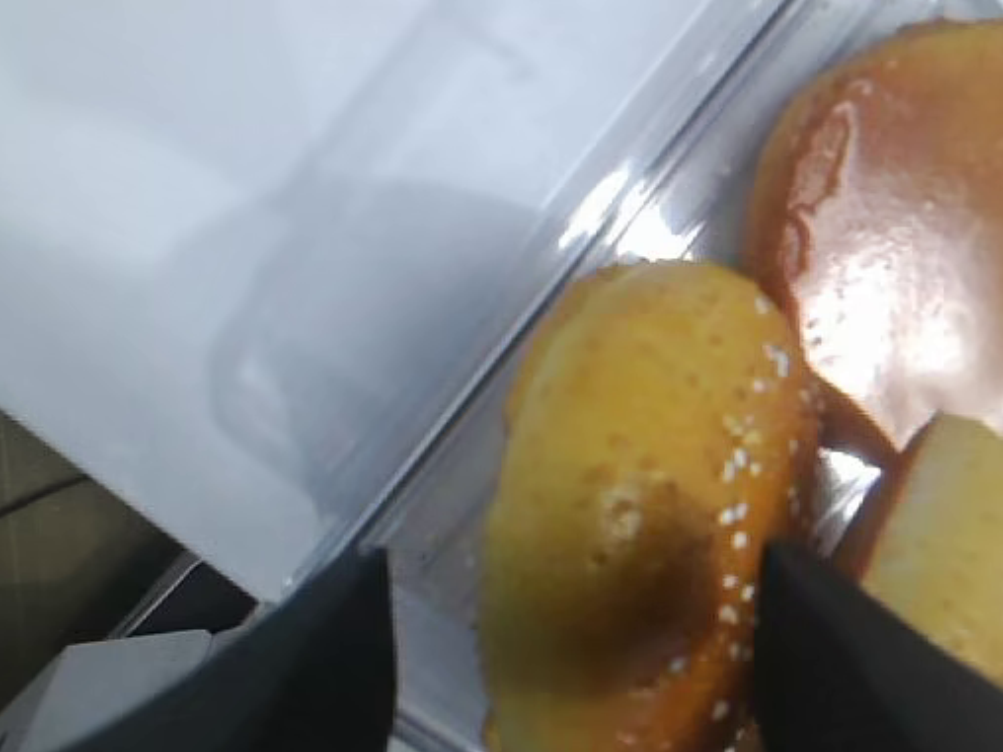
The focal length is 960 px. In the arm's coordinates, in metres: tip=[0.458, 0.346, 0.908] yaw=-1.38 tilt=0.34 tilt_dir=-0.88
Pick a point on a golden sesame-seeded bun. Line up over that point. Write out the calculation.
Golden sesame-seeded bun: at (664, 423)
Spot straight below the gripper: (574, 649)
Gap right in the picture: about 0.012 m
Gap up in the picture: about 0.027 m
Picture right, in the arm's axes = (cos(yaw), sin(yaw)) = (cos(-1.38), sin(-1.38)) = (0.190, -0.982)
Picture up, in the arm's axes = (-sin(yaw), cos(yaw)) = (0.982, 0.190)
Move = gap right * picture right + gap up * picture up = 0.012 * (0.190, -0.982) + 0.027 * (0.982, 0.190) = (0.029, -0.007) m
Goal = tip + move = (0.458, 0.346) + (0.029, -0.007) = (0.487, 0.339) m
Distance to move = sqrt(0.029^2 + (-0.007)^2) = 0.030 m
Lined up already (within 0.02 m)? 0.030 >= 0.02, so no
